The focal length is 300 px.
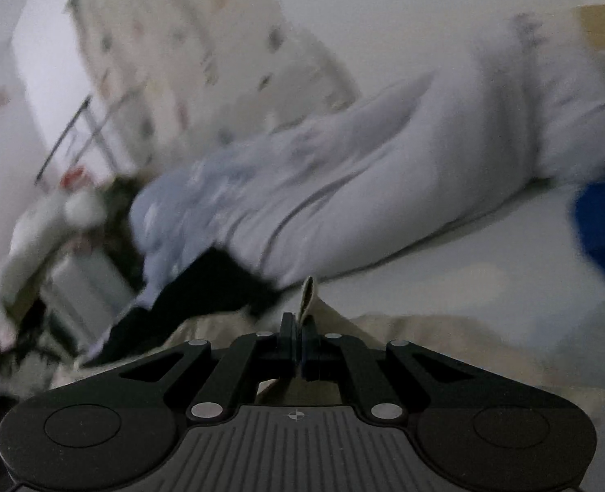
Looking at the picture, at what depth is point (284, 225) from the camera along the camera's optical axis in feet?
1.898

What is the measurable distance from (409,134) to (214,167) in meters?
0.550

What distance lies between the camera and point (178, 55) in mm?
993

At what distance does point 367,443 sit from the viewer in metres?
0.046

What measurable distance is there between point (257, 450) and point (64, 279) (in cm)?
138.0

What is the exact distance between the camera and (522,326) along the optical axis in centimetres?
29.3

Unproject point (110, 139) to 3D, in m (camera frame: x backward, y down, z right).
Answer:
(-1.278, -0.555, -0.999)

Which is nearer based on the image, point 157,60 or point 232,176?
point 232,176

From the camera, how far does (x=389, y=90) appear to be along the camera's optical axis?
0.629 m

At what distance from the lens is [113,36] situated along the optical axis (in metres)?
0.992

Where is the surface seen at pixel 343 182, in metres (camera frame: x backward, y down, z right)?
(-0.573, -0.123, 0.078)

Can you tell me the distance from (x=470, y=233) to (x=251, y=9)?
100.7 centimetres

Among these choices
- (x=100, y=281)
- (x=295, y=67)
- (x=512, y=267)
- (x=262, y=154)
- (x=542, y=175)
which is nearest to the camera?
(x=512, y=267)

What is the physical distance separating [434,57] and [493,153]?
22.35 inches

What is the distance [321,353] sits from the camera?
0.093m

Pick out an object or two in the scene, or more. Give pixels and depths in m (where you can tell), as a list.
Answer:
- patterned curtain (199,56): 0.978 m
- beige garment (308,297)

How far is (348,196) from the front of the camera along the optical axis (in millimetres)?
518

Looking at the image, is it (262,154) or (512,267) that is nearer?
(512,267)
